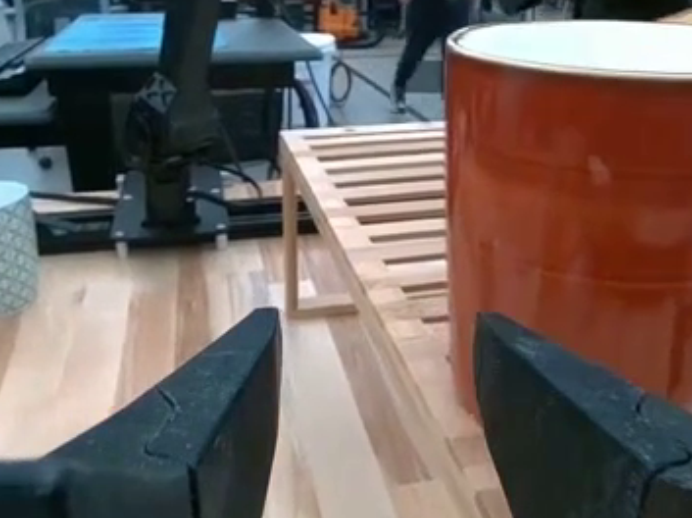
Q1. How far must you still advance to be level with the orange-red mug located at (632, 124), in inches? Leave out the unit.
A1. 2.0

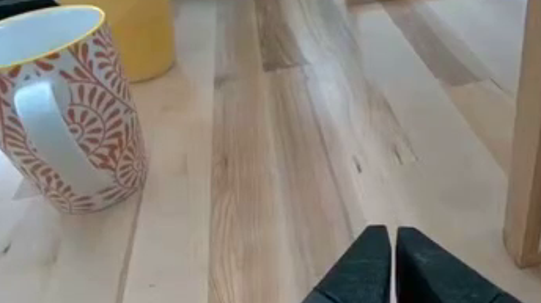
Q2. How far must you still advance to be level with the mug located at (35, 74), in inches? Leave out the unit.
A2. 6.4

